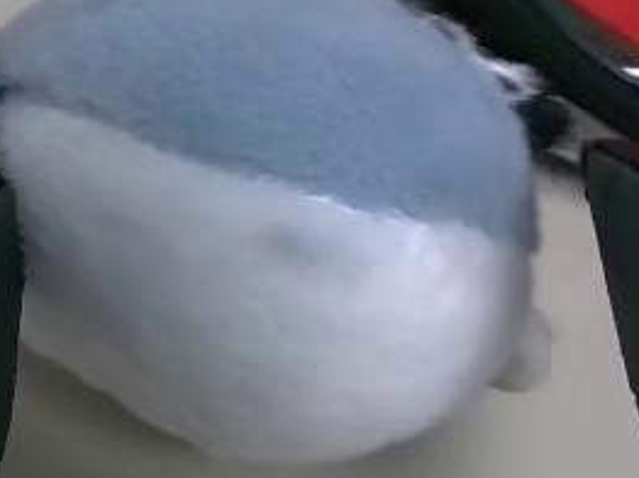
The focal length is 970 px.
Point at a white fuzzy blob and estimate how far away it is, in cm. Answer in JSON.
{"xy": [274, 320], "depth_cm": 10.8}
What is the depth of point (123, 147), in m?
0.109
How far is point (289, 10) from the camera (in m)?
0.115
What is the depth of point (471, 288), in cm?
11.3
